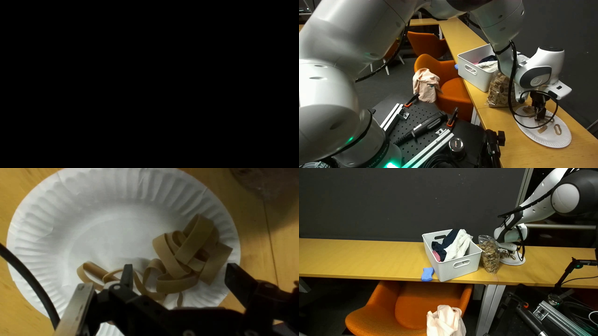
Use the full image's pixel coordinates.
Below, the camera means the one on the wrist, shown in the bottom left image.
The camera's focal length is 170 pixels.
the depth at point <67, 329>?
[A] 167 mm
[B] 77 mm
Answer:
B
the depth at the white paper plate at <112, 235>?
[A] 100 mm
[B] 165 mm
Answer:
B
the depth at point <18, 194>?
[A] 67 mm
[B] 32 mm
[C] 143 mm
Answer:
C
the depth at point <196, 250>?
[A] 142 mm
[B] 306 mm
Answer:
A
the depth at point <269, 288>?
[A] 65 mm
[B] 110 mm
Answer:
B
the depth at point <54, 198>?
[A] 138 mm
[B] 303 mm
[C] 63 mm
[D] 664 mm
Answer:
A
